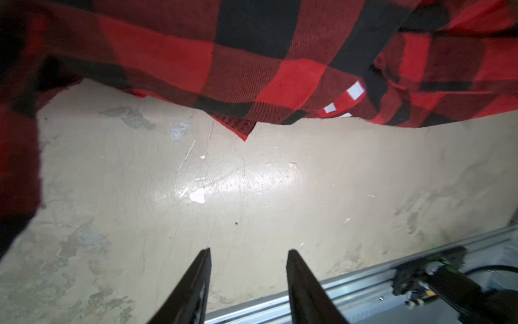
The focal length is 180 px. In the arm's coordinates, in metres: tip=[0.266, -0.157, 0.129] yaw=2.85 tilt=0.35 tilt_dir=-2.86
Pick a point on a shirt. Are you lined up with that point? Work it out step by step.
Shirt: at (252, 56)
Spot straight below the gripper: (216, 177)
Error right in the picture ≈ 0.011 m
Error up in the picture ≈ 0.095 m
Picture right, in the arm's axes = (cos(yaw), sin(yaw)) = (cos(2.85), sin(2.85)) = (-0.958, 0.287)
Picture up, in the arm's axes = (-sin(yaw), cos(yaw)) = (-0.287, -0.958)
Move = error right × picture right + error up × picture up = 0.011 × (-0.958, 0.287) + 0.095 × (-0.287, -0.958) = (-0.038, -0.088) m
Goal = tip + move = (0.266, -0.157) + (-0.038, -0.088) = (0.228, -0.245) m
Length of the move = √((-0.038)² + (-0.088)²) = 0.096 m
Lined up (within 0.02 m)? 0.096 ≥ 0.02, so no
